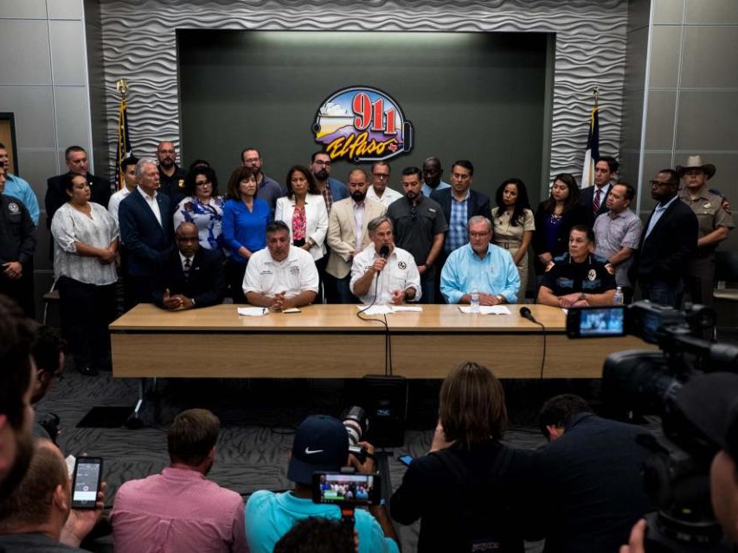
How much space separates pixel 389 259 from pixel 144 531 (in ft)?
10.7

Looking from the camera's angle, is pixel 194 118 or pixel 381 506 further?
pixel 194 118

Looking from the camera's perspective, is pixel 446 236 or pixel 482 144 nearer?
pixel 446 236

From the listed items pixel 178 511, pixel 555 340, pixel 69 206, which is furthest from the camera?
pixel 69 206

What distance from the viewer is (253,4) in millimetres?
7112

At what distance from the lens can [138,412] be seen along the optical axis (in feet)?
15.3

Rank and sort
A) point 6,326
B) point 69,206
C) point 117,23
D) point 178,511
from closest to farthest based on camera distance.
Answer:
point 6,326 < point 178,511 < point 69,206 < point 117,23

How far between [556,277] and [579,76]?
3.21 m

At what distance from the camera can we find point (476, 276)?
522 cm

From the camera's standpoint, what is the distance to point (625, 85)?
7295mm

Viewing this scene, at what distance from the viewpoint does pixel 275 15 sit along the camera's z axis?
713cm

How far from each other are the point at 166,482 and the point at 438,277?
165 inches

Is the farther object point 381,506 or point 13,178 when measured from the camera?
point 13,178

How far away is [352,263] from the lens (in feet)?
18.6

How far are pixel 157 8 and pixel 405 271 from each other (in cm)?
410

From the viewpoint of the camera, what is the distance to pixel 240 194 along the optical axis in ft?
18.8

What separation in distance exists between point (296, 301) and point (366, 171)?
3.22 meters

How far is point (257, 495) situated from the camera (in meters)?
2.13

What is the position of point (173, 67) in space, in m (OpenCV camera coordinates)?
(-2.03, -2.17, 7.24)

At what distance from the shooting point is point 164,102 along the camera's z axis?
7.26 m

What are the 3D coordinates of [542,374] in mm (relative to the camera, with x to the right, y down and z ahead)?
(1098, 620, 4431)

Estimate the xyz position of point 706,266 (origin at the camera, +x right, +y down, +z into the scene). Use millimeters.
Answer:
(3011, -89, 6275)

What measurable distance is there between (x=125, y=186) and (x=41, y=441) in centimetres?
474
